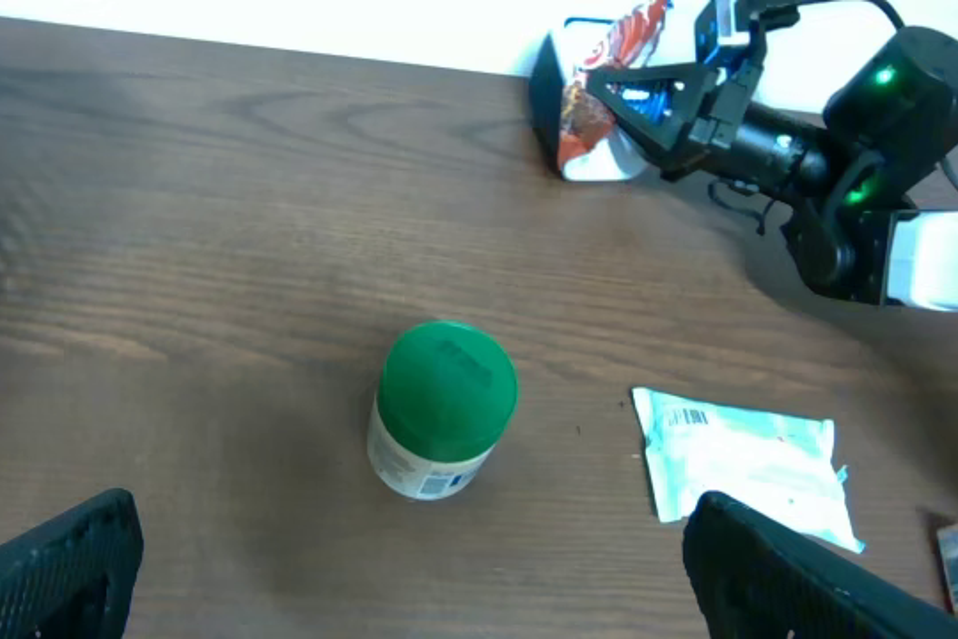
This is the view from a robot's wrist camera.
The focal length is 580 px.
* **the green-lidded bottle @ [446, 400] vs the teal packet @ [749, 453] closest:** green-lidded bottle
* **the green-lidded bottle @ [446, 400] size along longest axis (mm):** 97
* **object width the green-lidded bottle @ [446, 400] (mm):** 60
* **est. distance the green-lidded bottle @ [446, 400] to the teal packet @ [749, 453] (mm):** 199
